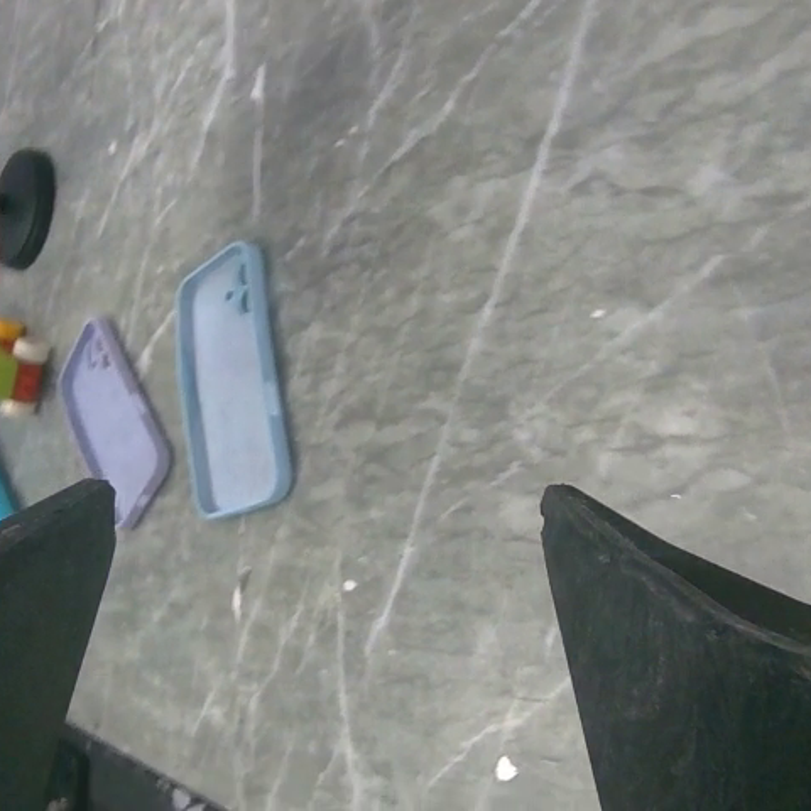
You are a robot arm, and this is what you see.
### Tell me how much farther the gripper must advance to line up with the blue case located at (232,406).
Something like 189 millimetres.

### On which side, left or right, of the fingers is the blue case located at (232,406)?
From what I can see, left.

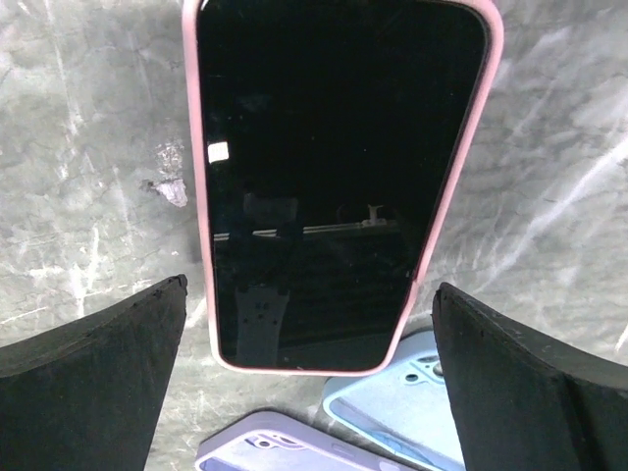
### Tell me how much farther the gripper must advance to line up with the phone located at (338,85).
Something like 18 millimetres.

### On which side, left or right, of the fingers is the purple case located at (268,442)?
From what I can see, left.

